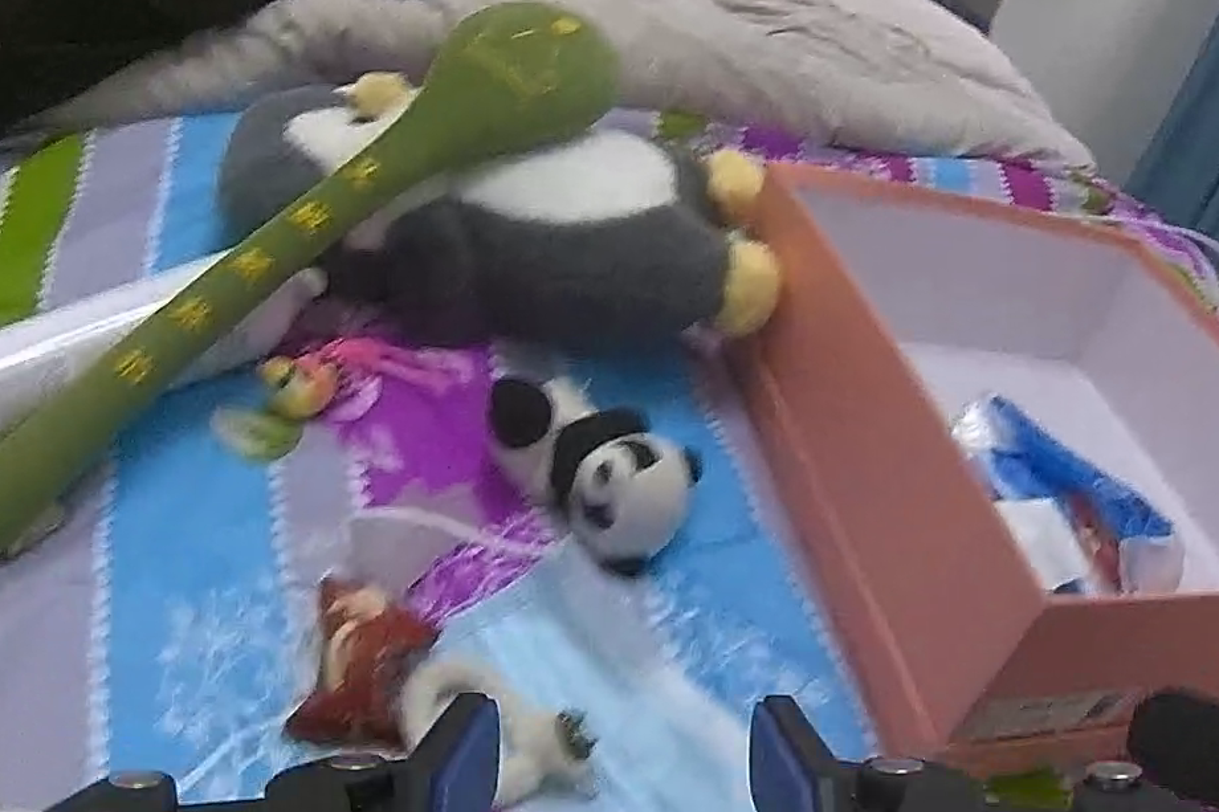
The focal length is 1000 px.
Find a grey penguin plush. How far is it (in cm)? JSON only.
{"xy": [595, 239], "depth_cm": 48.9}
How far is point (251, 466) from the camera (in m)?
0.433
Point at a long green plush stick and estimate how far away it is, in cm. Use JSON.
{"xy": [521, 77], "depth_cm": 49.3}
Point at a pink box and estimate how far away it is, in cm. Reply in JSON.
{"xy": [918, 304], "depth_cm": 63.5}
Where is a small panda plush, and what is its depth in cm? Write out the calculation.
Position in the image: (616, 484)
Endpoints: (492, 391), (677, 530)
Span in pixels = sqrt((677 - 492)^2 + (530 - 391)^2) = 231 px
True span: about 10.2 cm
Depth = focal length * true span / span in pixels = 1000 * 10.2 / 231 = 44.2 cm
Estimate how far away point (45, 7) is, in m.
0.505
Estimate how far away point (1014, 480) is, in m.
0.519
